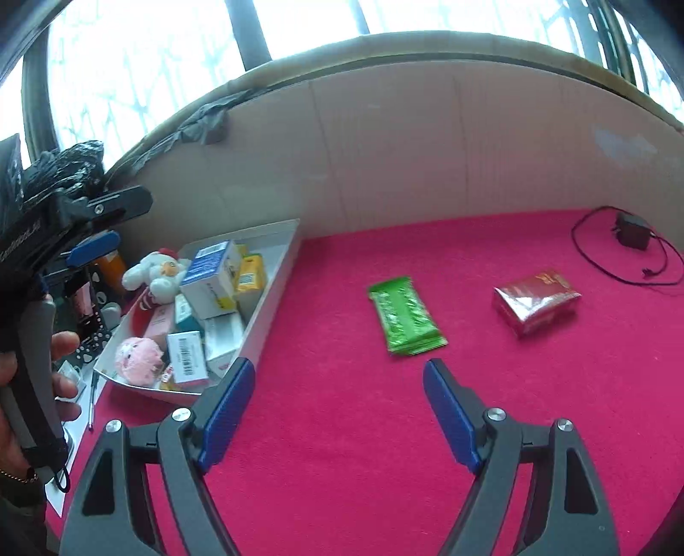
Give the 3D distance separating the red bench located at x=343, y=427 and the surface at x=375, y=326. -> 105mm
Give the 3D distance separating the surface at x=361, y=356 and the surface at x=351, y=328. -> 36mm
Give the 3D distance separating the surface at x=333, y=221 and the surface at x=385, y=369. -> 271mm
